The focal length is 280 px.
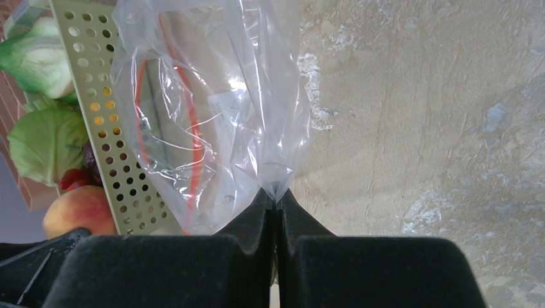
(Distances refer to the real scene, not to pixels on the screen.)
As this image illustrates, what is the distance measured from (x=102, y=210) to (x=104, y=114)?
0.106 metres

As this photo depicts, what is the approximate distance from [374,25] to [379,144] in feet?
0.251

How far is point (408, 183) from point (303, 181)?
85 millimetres

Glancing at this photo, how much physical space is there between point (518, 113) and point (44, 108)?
49.9cm

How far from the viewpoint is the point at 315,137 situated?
0.723 feet

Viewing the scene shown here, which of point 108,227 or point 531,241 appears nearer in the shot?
point 531,241

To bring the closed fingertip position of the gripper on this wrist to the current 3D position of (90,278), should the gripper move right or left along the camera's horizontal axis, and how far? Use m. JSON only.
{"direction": "left", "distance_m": 0.020}

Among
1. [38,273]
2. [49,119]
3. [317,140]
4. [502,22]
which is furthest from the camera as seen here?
[49,119]

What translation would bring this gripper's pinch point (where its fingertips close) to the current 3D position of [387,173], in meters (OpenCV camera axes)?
(0.078, -0.005, 0.043)

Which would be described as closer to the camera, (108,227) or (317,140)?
(317,140)

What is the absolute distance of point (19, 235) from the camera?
0.643 meters

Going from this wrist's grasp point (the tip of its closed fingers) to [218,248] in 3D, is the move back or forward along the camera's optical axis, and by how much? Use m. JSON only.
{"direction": "back", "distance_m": 0.115}

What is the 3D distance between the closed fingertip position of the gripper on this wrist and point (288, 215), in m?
0.055

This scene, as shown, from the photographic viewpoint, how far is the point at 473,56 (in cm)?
14.7

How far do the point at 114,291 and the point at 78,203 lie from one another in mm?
335

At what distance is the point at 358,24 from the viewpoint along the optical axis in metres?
0.179

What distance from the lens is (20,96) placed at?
1.350 ft

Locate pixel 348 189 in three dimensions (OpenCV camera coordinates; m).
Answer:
(0.055, 0.025, 0.215)

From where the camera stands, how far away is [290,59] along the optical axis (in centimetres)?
21.7

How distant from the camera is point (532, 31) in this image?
0.132 metres

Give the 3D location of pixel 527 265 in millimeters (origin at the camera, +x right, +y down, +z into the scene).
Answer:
(143, 62, 157)

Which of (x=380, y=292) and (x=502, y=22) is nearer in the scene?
(x=380, y=292)

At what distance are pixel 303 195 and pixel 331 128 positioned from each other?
0.067 m

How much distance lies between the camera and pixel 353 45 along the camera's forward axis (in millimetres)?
183

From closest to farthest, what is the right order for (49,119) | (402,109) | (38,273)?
(402,109)
(38,273)
(49,119)

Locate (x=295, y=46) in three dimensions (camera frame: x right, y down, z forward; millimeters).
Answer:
(14, -84, 210)

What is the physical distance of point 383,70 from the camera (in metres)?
0.177
